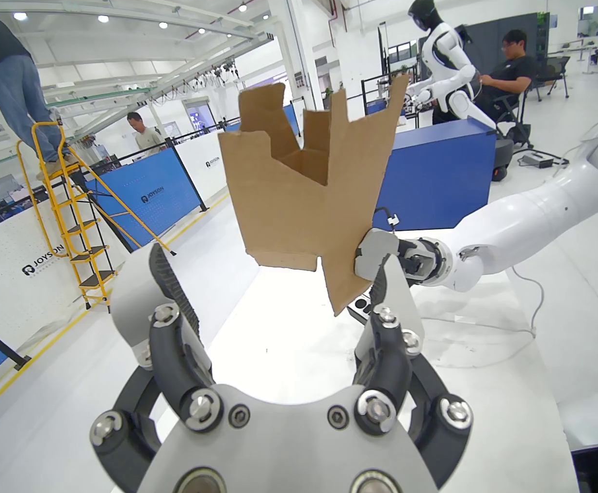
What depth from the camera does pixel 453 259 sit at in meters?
0.35

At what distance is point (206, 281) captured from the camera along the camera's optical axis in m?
2.00

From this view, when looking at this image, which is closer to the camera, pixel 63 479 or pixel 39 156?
pixel 63 479

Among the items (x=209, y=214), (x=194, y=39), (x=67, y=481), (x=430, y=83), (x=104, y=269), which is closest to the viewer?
(x=67, y=481)

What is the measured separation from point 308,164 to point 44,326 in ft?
9.65

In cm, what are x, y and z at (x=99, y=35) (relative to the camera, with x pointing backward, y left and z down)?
(-440.3, 423.2, -452.5)

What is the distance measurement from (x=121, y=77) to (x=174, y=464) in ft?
25.86

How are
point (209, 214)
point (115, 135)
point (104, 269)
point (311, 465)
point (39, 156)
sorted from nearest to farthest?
point (311, 465) → point (39, 156) → point (104, 269) → point (209, 214) → point (115, 135)

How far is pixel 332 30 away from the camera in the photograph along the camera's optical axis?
605.1 centimetres

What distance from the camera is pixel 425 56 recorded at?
1878 millimetres

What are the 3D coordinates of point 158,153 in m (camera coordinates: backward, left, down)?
(-3.115, 1.942, -1.289)

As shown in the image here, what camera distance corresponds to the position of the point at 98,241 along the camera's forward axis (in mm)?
2191

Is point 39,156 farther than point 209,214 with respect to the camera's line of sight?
No

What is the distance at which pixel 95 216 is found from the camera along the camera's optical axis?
2.10 metres

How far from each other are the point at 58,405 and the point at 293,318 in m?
1.89

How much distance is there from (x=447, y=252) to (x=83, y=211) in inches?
117.43

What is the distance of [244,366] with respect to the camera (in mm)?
446

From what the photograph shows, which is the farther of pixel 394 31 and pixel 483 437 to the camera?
pixel 394 31

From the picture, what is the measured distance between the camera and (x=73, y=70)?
4553 mm

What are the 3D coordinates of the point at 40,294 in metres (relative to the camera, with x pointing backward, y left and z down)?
(-1.808, 2.306, 0.420)

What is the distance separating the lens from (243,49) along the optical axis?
5.85 meters

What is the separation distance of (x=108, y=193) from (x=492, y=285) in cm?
310.1

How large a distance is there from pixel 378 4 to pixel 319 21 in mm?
1486
